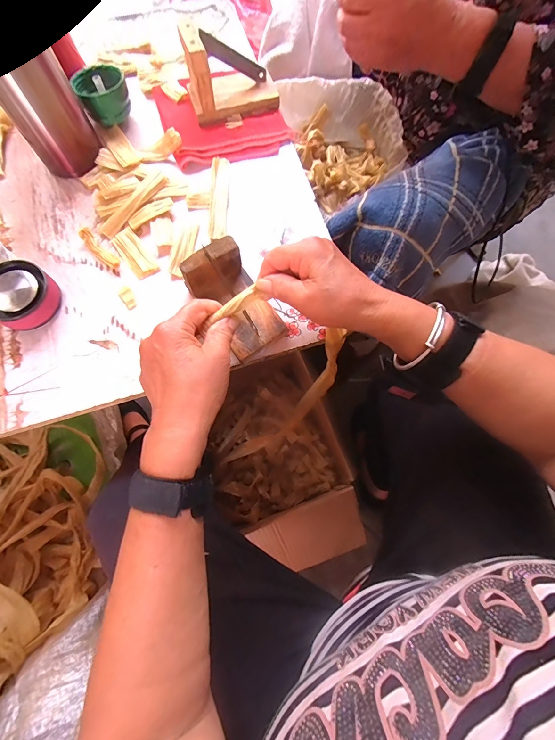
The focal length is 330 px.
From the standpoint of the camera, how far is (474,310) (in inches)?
25.47

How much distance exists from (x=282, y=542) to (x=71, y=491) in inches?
14.68

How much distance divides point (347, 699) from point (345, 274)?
0.903 feet

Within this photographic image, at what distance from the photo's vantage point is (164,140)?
408 mm

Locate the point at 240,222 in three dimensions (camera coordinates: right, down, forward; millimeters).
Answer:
(-45, -178, 395)

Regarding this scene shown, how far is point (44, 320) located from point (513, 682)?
0.467 meters

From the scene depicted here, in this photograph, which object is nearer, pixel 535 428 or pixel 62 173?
pixel 535 428

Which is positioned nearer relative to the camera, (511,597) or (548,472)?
(511,597)

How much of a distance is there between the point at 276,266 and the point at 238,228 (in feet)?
0.446

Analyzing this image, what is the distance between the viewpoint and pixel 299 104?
0.576 meters

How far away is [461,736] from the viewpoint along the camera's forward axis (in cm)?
15.6

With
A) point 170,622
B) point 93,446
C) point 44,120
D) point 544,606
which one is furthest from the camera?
point 93,446

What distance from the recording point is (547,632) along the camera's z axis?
176 millimetres

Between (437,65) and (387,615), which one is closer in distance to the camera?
(387,615)

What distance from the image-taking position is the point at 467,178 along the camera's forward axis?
0.432 meters

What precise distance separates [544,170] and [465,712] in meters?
0.675

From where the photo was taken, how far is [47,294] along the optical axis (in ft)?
1.160

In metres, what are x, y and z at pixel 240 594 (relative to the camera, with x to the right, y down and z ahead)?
(-0.038, 0.235, 0.341)

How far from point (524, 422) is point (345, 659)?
8.72 inches

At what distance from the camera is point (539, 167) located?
503 millimetres

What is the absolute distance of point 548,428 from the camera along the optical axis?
26.1cm

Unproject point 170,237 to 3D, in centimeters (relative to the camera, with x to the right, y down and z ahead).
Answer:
(-12.4, -15.4, 38.0)

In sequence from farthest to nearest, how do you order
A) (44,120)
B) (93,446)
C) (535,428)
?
(93,446), (44,120), (535,428)
